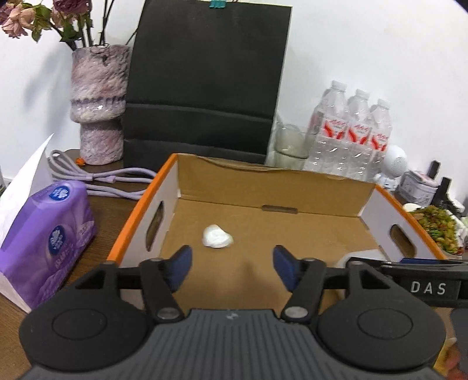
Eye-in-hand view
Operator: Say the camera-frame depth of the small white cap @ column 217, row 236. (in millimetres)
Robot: 247 mm.
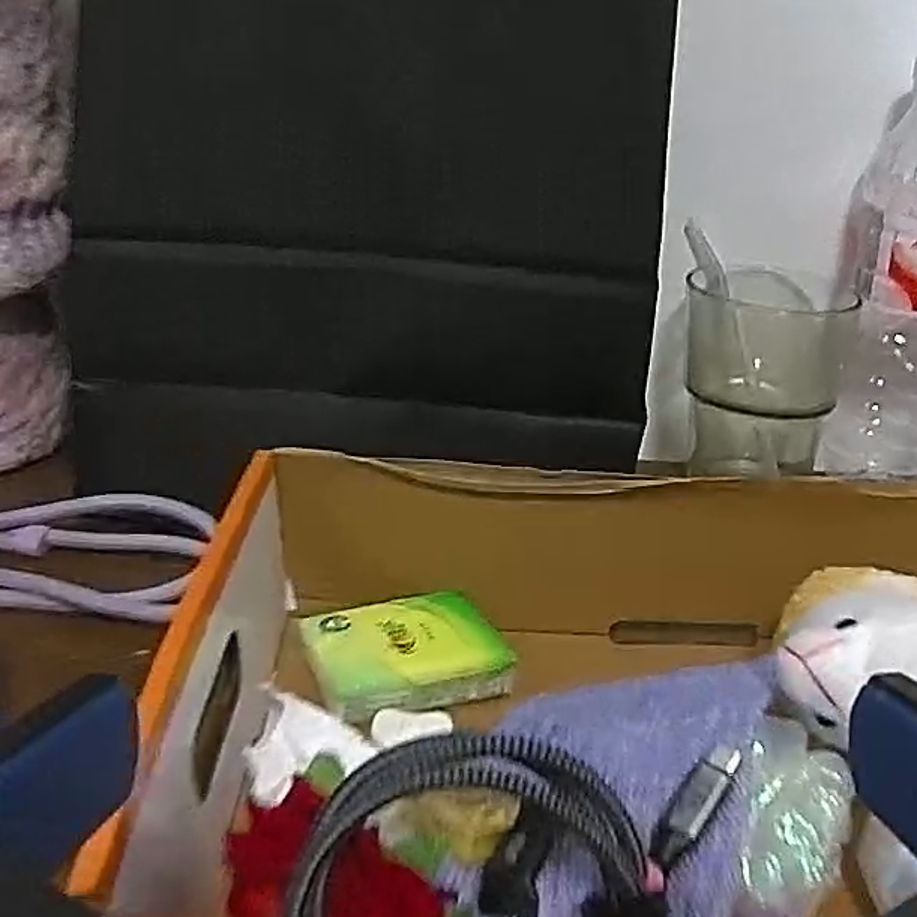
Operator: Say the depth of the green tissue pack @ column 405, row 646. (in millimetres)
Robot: 382 mm.
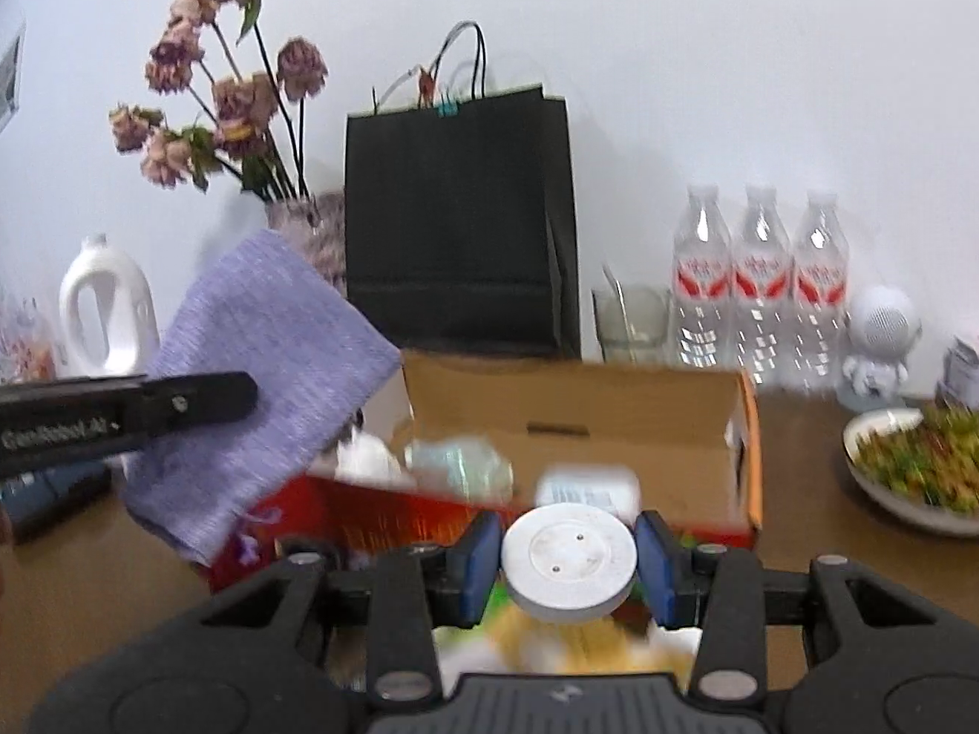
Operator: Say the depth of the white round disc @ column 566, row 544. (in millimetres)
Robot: 118 mm.
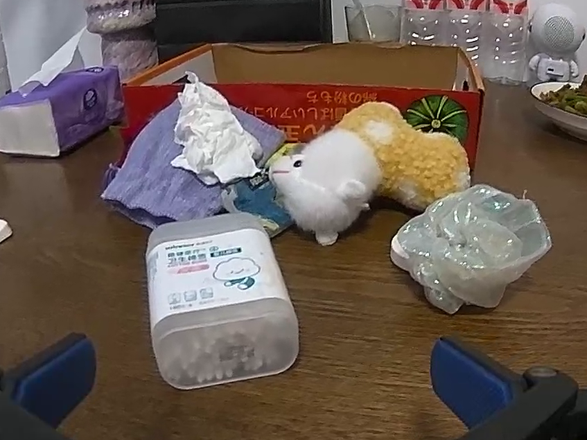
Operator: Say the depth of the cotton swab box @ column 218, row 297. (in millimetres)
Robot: 219 mm.
